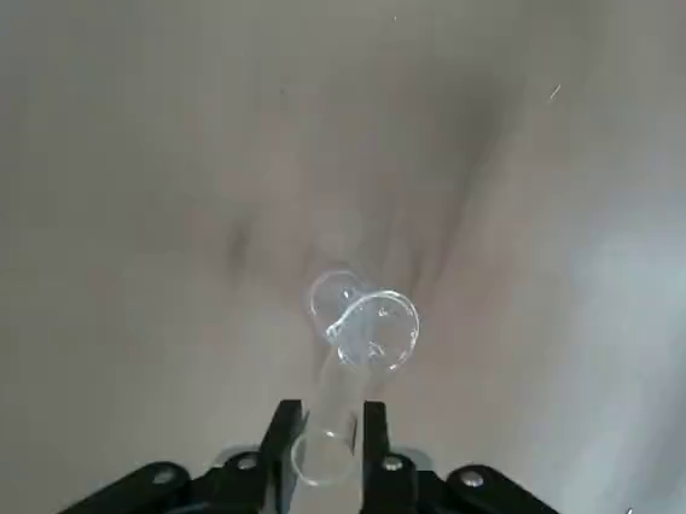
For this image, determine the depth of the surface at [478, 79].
11.6 inches.
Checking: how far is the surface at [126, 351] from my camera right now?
10.1 inches.
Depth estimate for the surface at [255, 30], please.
9.5 inches.
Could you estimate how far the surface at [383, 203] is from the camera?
11.5 inches.
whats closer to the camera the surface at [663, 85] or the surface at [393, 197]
The surface at [393, 197].
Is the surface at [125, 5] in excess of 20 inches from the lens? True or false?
False.
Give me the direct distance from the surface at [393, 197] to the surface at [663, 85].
9.6 inches.
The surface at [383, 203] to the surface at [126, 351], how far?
6.7 inches.
